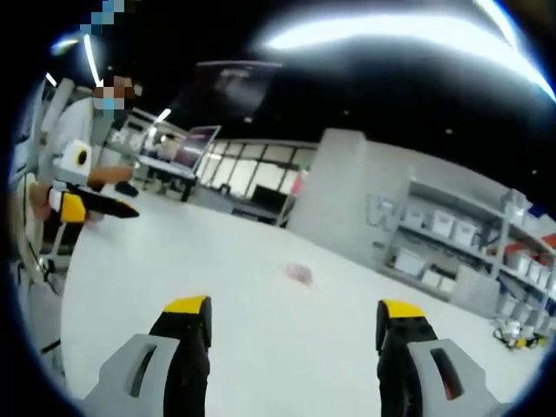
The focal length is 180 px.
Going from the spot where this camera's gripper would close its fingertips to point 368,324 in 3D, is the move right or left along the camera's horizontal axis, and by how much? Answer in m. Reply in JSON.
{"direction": "right", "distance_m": 0.147}

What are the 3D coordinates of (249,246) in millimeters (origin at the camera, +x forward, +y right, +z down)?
(567, -126, 94)

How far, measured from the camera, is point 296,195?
3081 mm

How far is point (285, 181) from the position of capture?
4161mm

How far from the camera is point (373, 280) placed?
0.76 m

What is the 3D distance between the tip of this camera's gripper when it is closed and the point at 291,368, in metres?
0.10

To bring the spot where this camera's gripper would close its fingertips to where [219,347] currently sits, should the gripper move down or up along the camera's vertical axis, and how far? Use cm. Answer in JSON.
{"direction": "down", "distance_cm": 7.5}

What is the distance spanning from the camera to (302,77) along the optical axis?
2.28 m

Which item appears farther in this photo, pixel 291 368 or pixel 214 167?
pixel 214 167

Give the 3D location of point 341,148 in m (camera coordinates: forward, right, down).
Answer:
(2.944, 0.903, -1.182)

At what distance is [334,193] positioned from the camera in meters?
2.91

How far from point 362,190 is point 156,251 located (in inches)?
113.00

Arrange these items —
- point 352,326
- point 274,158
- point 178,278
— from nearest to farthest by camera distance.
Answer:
1. point 178,278
2. point 352,326
3. point 274,158

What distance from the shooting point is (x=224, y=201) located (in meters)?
2.41

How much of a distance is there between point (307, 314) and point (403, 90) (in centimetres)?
265.0

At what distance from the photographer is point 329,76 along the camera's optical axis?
2.06 meters

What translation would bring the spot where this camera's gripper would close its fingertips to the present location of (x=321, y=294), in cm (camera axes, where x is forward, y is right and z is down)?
(26.9, 6.4, 12.5)

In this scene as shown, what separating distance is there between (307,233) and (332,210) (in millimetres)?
552

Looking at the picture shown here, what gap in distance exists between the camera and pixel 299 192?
311.0 cm

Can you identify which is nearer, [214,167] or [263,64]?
[263,64]

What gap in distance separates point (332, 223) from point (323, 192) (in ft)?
1.77

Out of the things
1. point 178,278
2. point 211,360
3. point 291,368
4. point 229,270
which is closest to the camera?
point 211,360

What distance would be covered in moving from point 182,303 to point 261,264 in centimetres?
36.2

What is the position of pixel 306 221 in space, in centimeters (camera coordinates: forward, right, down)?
(304.9, 27.6, 7.7)

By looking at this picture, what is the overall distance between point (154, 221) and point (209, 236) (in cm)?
16.5

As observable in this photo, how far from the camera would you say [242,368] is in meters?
0.12

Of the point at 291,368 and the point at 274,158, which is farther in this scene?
the point at 274,158
